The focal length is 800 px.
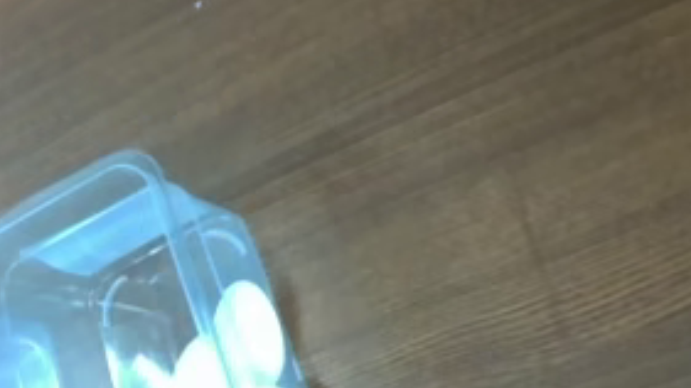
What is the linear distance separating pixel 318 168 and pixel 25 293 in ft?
0.599

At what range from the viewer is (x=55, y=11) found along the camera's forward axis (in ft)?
1.782

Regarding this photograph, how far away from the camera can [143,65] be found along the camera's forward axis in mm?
507

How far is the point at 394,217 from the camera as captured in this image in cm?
42.7

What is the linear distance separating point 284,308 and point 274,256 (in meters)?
0.029

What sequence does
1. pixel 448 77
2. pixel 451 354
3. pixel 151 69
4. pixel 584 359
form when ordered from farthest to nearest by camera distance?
1. pixel 151 69
2. pixel 448 77
3. pixel 451 354
4. pixel 584 359

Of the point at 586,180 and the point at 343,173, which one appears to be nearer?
the point at 586,180

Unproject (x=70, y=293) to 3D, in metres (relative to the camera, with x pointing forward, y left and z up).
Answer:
(0.487, 0.161, -0.058)

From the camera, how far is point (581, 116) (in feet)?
1.312

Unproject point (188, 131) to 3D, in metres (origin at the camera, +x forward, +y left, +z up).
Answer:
(0.486, 0.093, 0.038)

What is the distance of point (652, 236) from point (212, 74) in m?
0.270

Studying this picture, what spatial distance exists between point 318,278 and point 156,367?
10.8cm

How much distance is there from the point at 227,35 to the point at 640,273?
277 mm

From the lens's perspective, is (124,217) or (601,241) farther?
(124,217)

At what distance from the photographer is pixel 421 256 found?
418mm

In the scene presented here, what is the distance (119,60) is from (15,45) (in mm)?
87

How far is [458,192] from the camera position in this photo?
16.41 inches

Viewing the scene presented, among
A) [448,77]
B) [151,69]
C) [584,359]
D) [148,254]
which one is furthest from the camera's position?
[151,69]

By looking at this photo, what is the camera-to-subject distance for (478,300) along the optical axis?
402 mm

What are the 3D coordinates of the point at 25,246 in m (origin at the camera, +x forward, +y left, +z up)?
(0.427, 0.164, -0.027)

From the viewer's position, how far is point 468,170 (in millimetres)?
417

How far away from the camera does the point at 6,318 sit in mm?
473

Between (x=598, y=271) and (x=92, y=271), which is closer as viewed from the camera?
(x=598, y=271)
